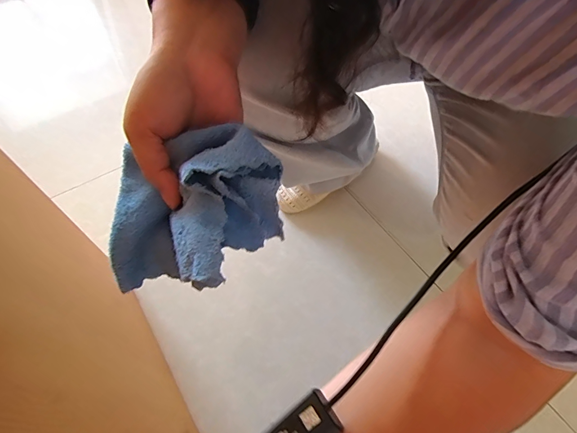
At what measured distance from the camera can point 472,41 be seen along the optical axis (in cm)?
20.5

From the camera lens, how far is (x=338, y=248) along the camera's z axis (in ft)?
1.991

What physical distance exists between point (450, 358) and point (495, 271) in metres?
0.068

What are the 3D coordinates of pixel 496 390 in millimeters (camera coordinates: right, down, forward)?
(132, 110, 225)

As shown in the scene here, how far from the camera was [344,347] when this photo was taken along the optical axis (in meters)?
0.507

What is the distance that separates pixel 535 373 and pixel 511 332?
4.5 cm

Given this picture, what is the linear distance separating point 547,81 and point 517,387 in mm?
181

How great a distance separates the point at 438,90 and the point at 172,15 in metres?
0.335

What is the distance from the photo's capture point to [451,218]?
1.149ft

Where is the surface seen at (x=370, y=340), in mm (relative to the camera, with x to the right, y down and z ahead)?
(116, 177, 506)

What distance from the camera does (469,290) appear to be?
0.813 ft

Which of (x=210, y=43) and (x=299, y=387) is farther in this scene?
(x=299, y=387)

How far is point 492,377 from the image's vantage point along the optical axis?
226 millimetres

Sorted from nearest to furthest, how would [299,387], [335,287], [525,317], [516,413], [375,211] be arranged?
[525,317] → [516,413] → [299,387] → [335,287] → [375,211]

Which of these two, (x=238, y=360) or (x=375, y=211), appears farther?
(x=375, y=211)

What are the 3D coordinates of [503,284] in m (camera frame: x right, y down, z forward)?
(0.122, 0.039, 0.200)

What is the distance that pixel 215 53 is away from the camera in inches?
9.38

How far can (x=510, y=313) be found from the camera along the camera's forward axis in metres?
0.194

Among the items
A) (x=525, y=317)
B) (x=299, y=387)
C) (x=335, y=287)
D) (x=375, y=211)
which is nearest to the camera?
(x=525, y=317)

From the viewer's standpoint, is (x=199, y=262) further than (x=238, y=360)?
No

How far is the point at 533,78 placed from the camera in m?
0.194

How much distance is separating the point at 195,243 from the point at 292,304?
36.4cm

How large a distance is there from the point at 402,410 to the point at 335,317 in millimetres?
301
